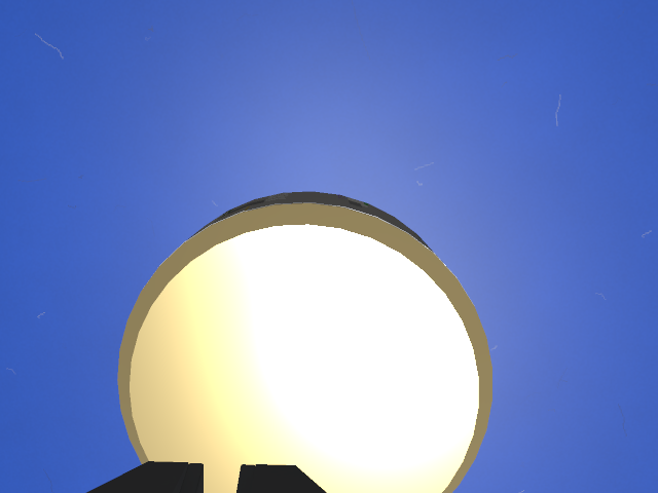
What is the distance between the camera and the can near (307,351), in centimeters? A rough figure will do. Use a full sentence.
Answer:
From where the picture was taken, the can near (307,351) is about 14 centimetres away.
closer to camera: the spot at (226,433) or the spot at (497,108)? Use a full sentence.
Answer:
Checking the spot at (226,433) against the spot at (497,108), the one with less depth is the spot at (226,433).
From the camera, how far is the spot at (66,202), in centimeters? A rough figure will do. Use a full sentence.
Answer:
Measured from the camera, the spot at (66,202) is 16 centimetres away.
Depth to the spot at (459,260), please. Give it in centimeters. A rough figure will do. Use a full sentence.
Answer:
The image puts the spot at (459,260) at a depth of 17 centimetres.
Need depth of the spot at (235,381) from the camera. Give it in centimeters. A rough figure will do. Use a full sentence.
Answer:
The distance between the camera and the spot at (235,381) comes out to 14 centimetres.
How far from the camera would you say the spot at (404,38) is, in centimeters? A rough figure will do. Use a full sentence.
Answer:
The distance between the camera and the spot at (404,38) comes out to 16 centimetres.
